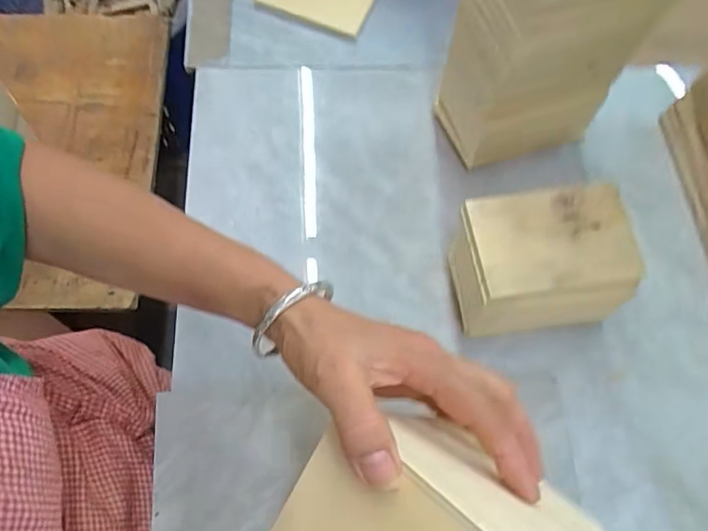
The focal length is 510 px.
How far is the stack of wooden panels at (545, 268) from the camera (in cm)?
38.1
